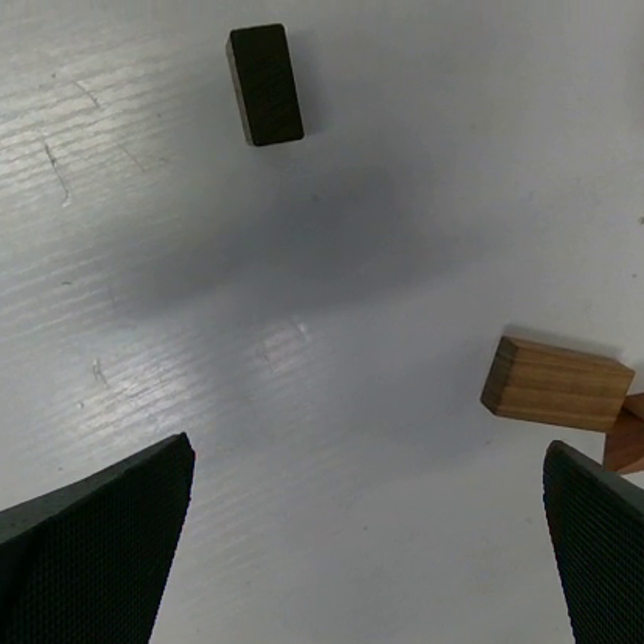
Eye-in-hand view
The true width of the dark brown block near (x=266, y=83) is 1.6cm.
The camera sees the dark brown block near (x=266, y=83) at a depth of 16.4cm.
